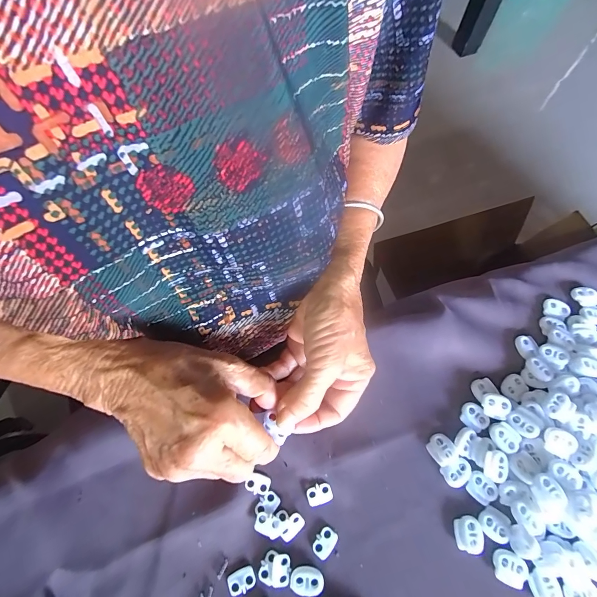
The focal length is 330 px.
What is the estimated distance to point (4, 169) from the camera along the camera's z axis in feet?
0.410

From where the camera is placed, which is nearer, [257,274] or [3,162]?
[3,162]

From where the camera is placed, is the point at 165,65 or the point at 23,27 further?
the point at 165,65

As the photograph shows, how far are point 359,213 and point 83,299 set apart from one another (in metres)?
0.191

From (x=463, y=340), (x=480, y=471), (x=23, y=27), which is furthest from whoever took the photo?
(x=463, y=340)

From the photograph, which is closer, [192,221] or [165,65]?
[165,65]

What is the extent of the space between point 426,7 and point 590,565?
1.209ft

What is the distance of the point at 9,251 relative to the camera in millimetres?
145

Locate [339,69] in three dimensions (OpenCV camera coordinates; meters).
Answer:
(0.022, -0.124, 0.180)

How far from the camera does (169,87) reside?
129 mm

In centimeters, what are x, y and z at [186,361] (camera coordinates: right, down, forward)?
(-6.9, 3.9, 20.5)

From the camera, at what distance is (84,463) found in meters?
0.258

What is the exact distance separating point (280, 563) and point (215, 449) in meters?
0.110

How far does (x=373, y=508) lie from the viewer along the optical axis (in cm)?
24.7

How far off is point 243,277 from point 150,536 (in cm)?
19.9

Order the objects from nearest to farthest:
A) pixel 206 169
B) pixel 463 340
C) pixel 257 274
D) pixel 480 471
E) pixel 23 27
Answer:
pixel 23 27 < pixel 206 169 < pixel 257 274 < pixel 480 471 < pixel 463 340

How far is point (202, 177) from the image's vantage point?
15.8 centimetres

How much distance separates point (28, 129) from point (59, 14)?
0.039 meters

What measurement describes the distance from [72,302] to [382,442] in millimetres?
237

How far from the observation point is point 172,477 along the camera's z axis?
19.3cm

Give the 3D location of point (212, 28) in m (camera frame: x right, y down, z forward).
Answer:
(-0.033, -0.103, 0.127)

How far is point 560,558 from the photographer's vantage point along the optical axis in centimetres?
22.4

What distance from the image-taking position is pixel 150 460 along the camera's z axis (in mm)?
198
